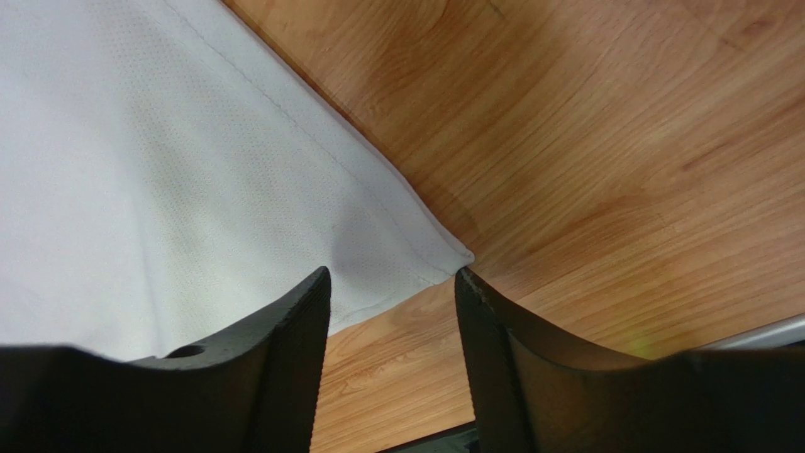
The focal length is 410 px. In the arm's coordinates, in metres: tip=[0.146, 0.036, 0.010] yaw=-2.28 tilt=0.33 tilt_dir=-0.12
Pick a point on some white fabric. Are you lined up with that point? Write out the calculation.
White fabric: pixel (194, 186)
Where the gripper would land: (397, 264)
Error right in the image: about -0.077 m
Error up in the image: about 0.028 m
Image right, in the arm's axes = (cos(yaw), sin(yaw)) = (cos(-2.28), sin(-2.28)) = (-0.651, -0.759)
Image up, in the arm's axes = (-sin(yaw), cos(yaw)) = (0.759, -0.651)
Move = error right * image right + error up * image up = -0.077 * (-0.651, -0.759) + 0.028 * (0.759, -0.651) = (0.071, 0.040) m
New position = tip + move = (0.146, 0.036) + (0.071, 0.040) = (0.217, 0.076) m
Distance to move = sqrt(0.071^2 + 0.040^2) = 0.081 m
Lined up (within 0.02 m)? 0.081 >= 0.02, so no
